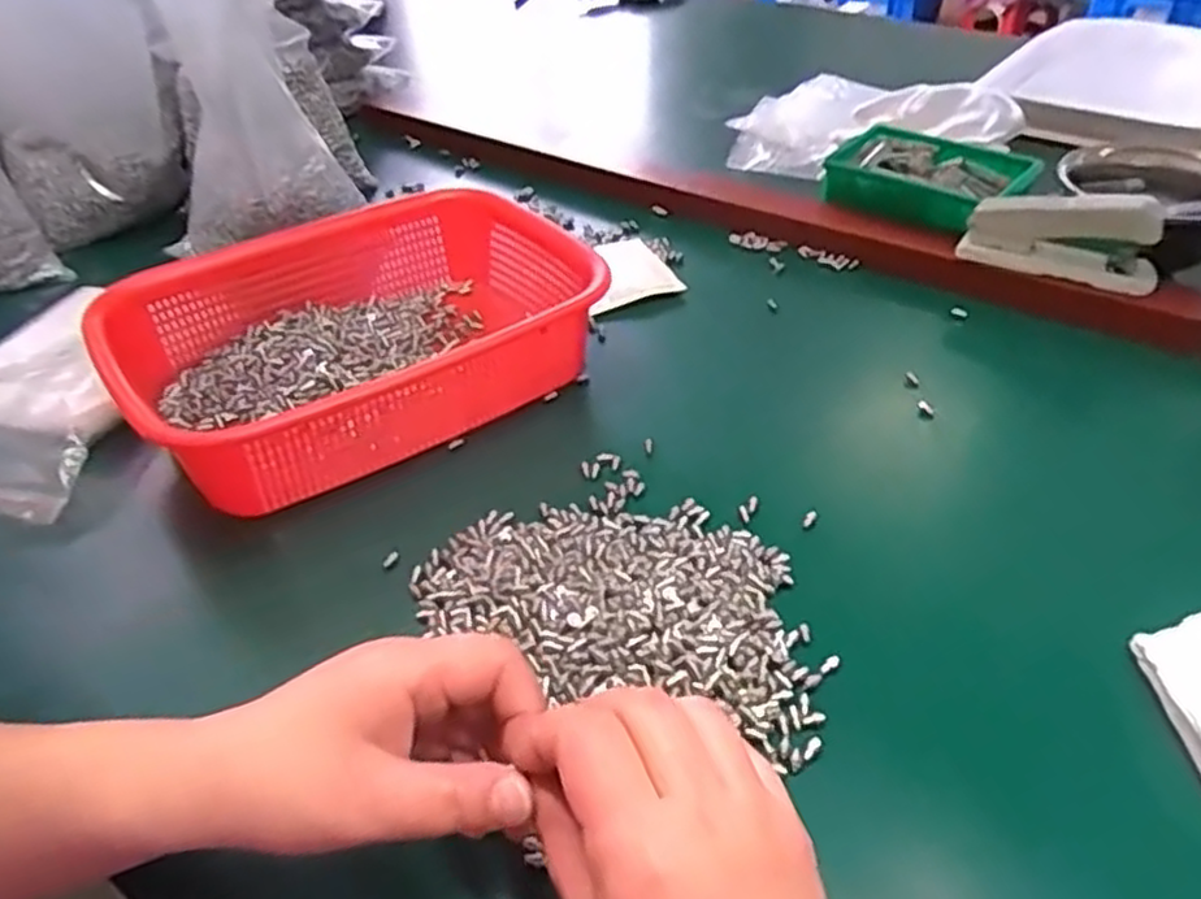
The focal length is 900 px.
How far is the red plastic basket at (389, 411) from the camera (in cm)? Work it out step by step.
Opposite edges: (126, 421), (592, 248)
True span ≈ 31.7 cm
Span in the image = √((592 - 126)² + (421 - 248)²) = 497 px
Depth = focal length · true span / span in the image = 900 · 31.7 / 497 = 57.4 cm
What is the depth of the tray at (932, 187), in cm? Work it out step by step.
Opposite edges: (829, 155), (1021, 194)
True span ≈ 15.6 cm
Span in the image = √((1021 - 829)² + (194 - 155)²) = 196 px
Depth = focal length · true span / span in the image = 900 · 15.6 / 196 = 71.6 cm
